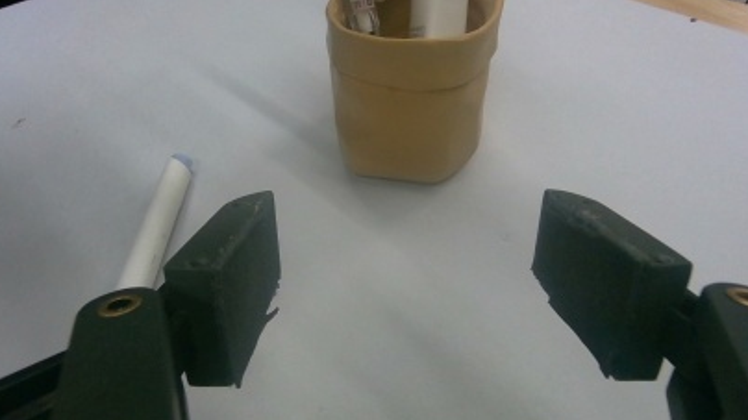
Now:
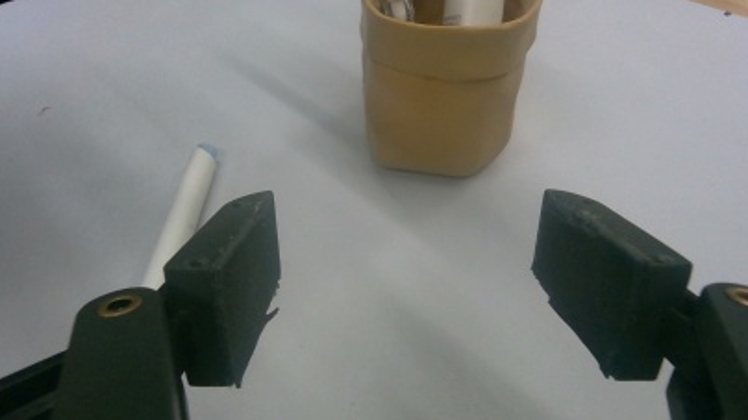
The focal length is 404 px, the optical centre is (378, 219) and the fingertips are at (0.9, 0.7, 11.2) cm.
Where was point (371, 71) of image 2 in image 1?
[339, 83]
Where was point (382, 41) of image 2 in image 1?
[347, 55]
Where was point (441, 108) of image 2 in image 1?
[408, 117]
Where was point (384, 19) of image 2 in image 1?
[348, 33]
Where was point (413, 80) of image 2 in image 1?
[379, 91]
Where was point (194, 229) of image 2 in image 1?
[172, 236]
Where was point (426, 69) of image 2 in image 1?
[391, 80]
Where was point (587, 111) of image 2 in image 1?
[556, 115]
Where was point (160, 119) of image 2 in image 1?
[135, 130]
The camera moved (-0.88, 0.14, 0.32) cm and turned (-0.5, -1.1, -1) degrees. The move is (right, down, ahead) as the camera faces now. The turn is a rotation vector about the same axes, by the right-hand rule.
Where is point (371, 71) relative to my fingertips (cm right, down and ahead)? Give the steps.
In image 1: (339, 83)
Lens distortion: small
Without the rotation = (339, 83) rotated by (0.5, 1.1, 1) degrees = (349, 79)
Parallax in x = 349 - 371 = -22 px
Pixels from centre = 349 - 378 = -29 px
Depth = (focal length * move right - pixels from centre * move ahead) / parallax = (404 * (-0.88) - (-29) * 0.32) / (-22) = (-355.52 - (-9.28)) / (-22) = -346.24 / (-22) = 15.7 cm
Right of the camera = (x - centre x) * depth / focal length = (371 - 378) * 15.7 / 404 = -0.3 cm
Down from the camera = (y - centre y) * depth / focal length = (71 - 219) * 15.7 / 404 = -5.8 cm
From the fingertips = (right, down, depth) - fingertips = (-0.3, -5.8, 15.7) - (0.9, 0.7, 11.2) = (-1.2, -6.5, 4.5) cm
Between the fingers? no
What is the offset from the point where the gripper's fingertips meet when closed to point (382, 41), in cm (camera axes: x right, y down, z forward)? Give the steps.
In image 1: (347, 55)
Lens distortion: small
Without the rotation = (347, 55) rotated by (0.5, 1.1, 1) degrees = (358, 51)
Parallax in x = 358 - 382 = -24 px
Pixels from centre = 358 - 378 = -20 px
Depth = (focal length * move right - pixels from centre * move ahead) / parallax = (404 * (-0.88) - (-20) * 0.32) / (-24) = (-355.52 - (-6.4)) / (-24) = -349.12 / (-24) = 14.5 cm
Right of the camera = (x - centre x) * depth / focal length = (382 - 378) * 14.5 / 404 = 0.1 cm
Down from the camera = (y - centre y) * depth / focal length = (41 - 219) * 14.5 / 404 = -6.4 cm
From the fingertips = (right, down, depth) - fingertips = (0.1, -6.4, 14.5) - (0.9, 0.7, 11.2) = (-0.8, -7.1, 3.3) cm
Between the fingers? no
